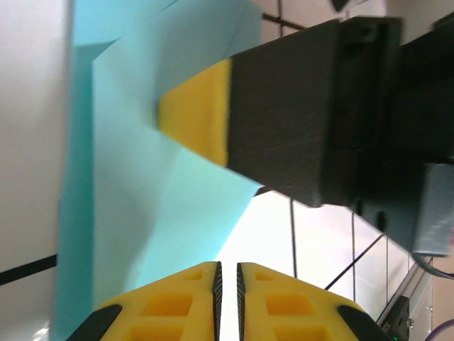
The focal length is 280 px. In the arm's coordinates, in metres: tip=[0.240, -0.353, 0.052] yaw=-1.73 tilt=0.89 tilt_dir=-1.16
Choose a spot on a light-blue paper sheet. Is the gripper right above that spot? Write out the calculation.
Light-blue paper sheet: at (149, 211)
Going straight down, the gripper lands at: (162, 249)
Gap right in the picture ≈ -0.007 m
Gap up in the picture ≈ 0.017 m
Picture right, in the arm's axes = (cos(yaw), sin(yaw)) = (cos(-1.73), sin(-1.73)) = (-0.159, -0.987)
Picture up, in the arm's axes = (-sin(yaw), cos(yaw)) = (0.987, -0.159)
Move = gap right × picture right + gap up × picture up = -0.007 × (-0.159, -0.987) + 0.017 × (0.987, -0.159) = (0.018, 0.004) m
Goal = tip + move = (0.240, -0.353) + (0.018, 0.004) = (0.258, -0.349) m
Length of the move = √(0.018² + 0.004²) = 0.018 m
Lined up (within 0.02 m)? 0.018 < 0.02, so yes
